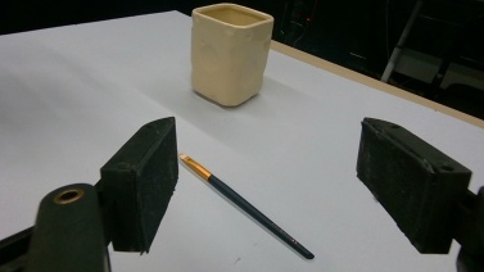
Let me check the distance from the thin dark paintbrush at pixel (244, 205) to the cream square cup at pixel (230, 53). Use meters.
Best guess: 0.169 meters.
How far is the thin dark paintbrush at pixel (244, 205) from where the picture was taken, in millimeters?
That's 237 millimeters.
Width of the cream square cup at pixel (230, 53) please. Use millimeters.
96 millimeters, roughly.
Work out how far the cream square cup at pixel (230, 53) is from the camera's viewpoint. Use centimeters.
Approximately 31.7 centimeters.
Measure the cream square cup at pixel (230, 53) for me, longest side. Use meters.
close to 0.140 meters
